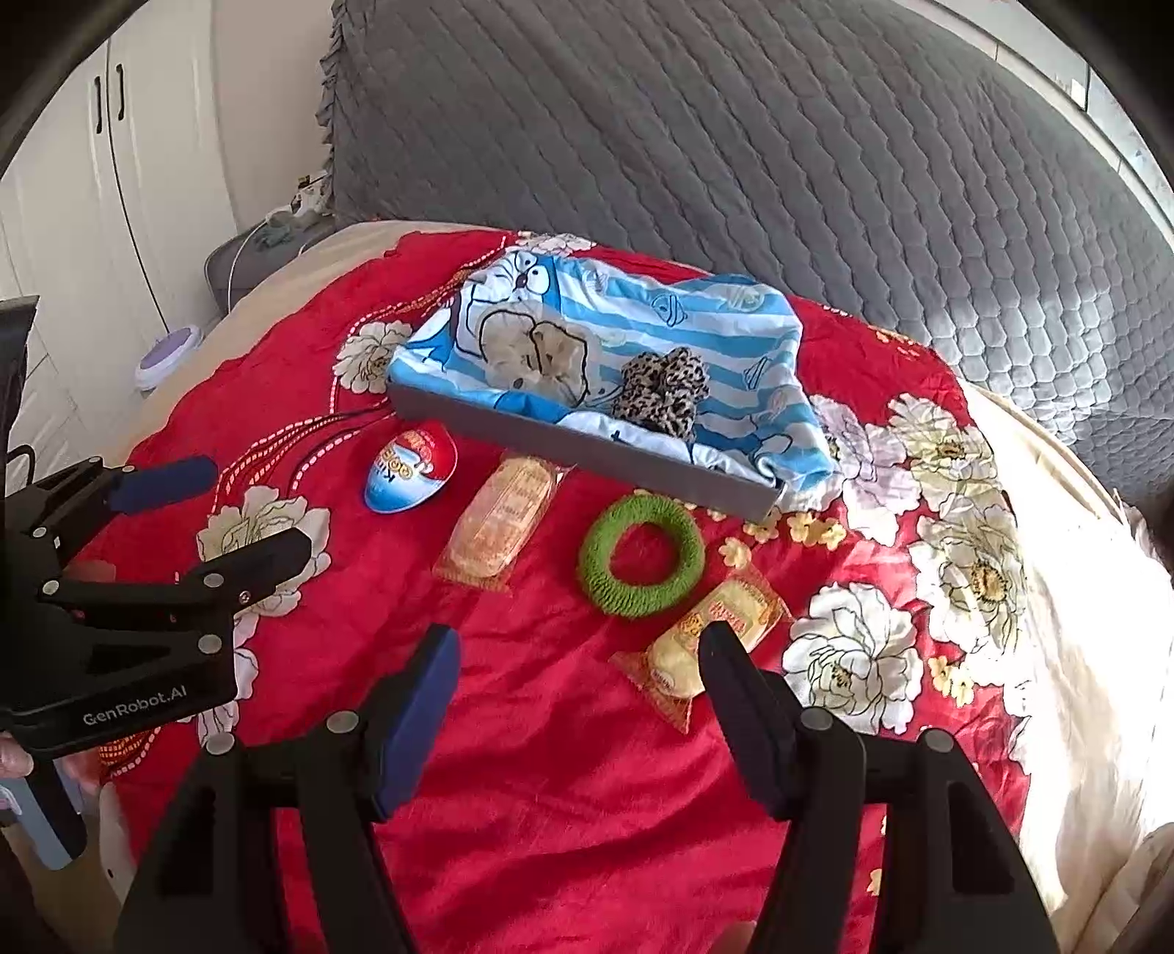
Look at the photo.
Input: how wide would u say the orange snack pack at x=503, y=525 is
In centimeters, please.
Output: 4.2 cm
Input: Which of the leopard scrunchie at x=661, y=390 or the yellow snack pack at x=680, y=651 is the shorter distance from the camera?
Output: The yellow snack pack
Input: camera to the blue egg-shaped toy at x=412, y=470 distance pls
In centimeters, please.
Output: 27.7 cm
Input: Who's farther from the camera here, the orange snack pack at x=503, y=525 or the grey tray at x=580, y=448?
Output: The grey tray
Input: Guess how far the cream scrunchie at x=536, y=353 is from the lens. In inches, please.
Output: 13.6 in
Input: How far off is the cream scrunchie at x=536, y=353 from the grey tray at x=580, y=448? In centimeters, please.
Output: 10.2 cm
